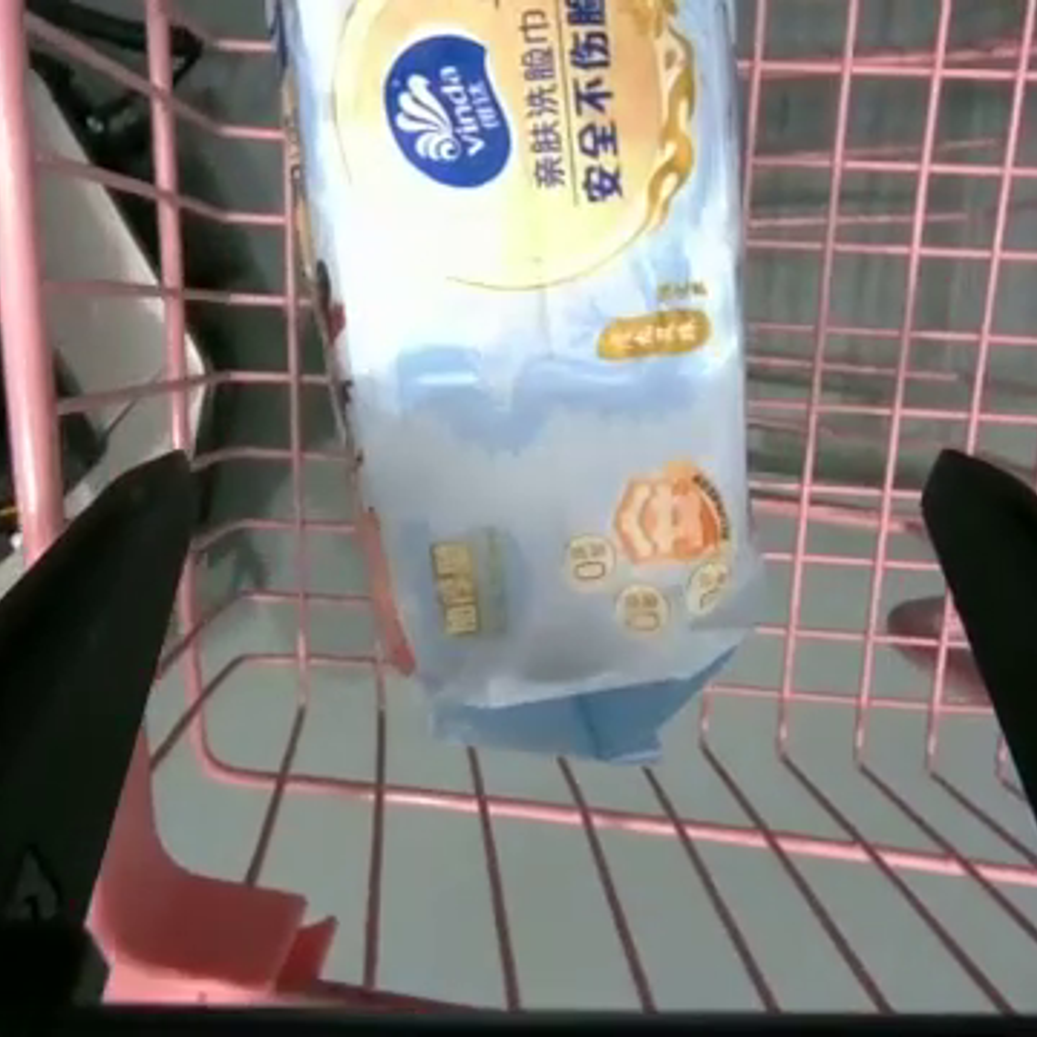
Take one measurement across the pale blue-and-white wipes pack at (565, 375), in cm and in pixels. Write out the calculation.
Actual size: about 7.1 cm
Endpoints: (348, 388), (744, 365)
Size in pixels = sqrt((744 - 348)^2 + (388 - 365)^2) = 397 px
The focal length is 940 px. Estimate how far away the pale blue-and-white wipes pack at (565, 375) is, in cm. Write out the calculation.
Distance from the camera = focal length * actual size / size in pixels = 940 * 7.1 / 397 = 16.8 cm
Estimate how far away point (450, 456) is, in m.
0.172
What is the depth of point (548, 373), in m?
0.166
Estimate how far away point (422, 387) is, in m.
0.169
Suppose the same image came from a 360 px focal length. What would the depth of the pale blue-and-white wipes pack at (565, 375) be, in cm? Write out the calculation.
Distance from the camera = focal length * actual size / size in pixels = 360 * 7.1 / 397 = 6.4 cm
